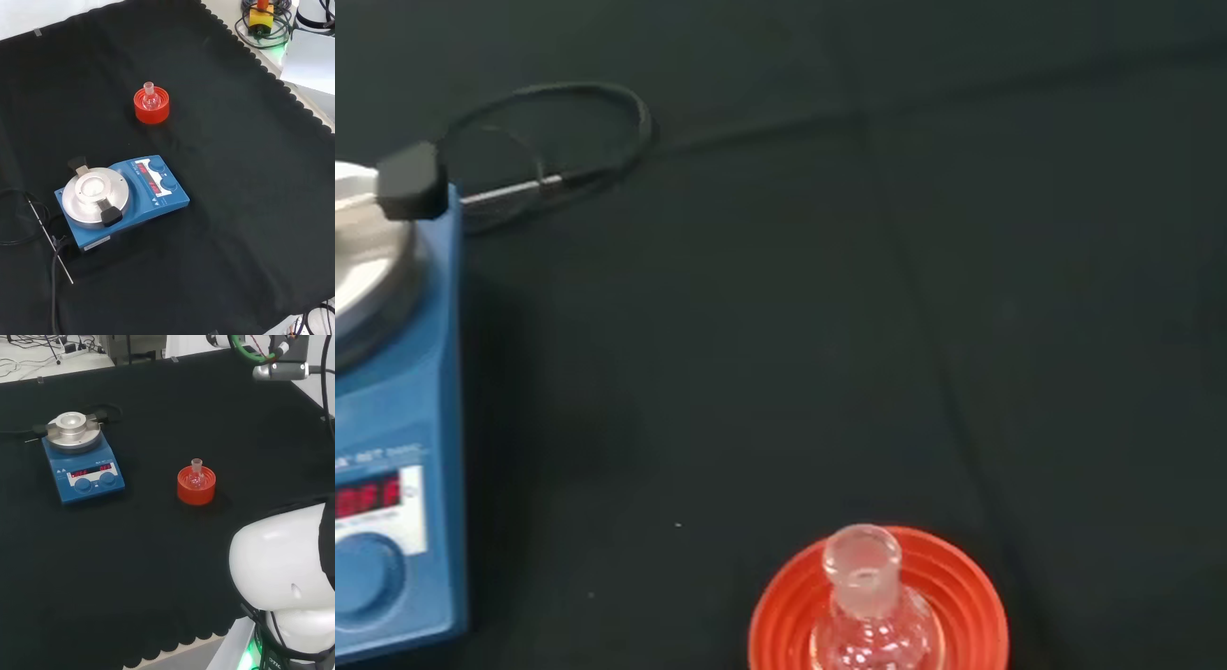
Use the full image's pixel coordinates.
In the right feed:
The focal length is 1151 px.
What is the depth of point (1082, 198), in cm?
66.3
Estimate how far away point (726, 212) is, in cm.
68.8
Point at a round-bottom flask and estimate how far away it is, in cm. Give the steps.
Location: (870, 640)
Opposite edges: (816, 629), (929, 607)
Size in pixels = sqrt((929 - 816)^2 + (629 - 607)^2) = 115 px
Actual size ≈ 4.2 cm
Depth = focal length * actual size / size in pixels = 1151 * 4.2 / 115 = 42.0 cm
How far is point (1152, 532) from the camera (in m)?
0.501
